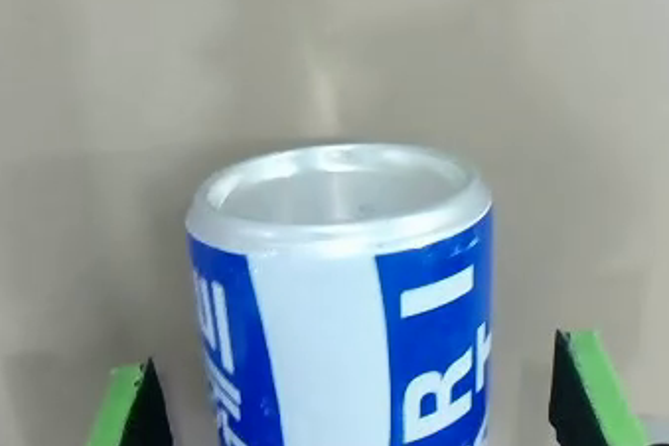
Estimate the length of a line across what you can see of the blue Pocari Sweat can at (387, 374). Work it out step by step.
Real span ≈ 4.6 cm
Edges: (208, 374), (486, 374)
Apparent span = 486 - 208 = 278 px
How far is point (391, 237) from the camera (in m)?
0.098
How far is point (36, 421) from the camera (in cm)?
15.5
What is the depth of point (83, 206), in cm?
14.4
